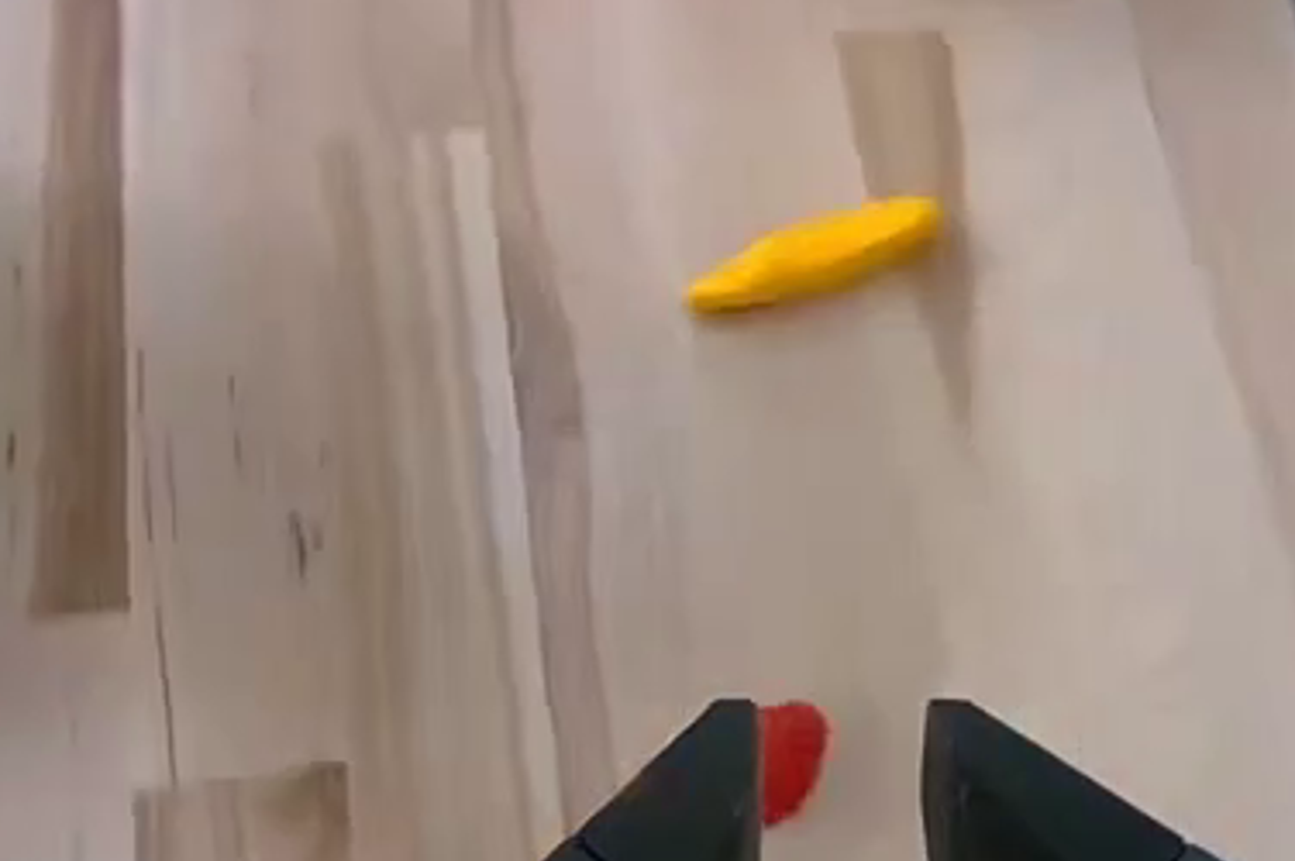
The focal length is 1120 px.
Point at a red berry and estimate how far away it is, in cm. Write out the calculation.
Position in the image: (793, 724)
Edge pixels: (795, 704), (795, 814)
Span in pixels = 814 - 704 = 110 px
True span: about 2.3 cm
Depth = focal length * true span / span in pixels = 1120 * 2.3 / 110 = 23.4 cm
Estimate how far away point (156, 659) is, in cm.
24.0
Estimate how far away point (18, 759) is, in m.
0.232
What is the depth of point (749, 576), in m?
0.256
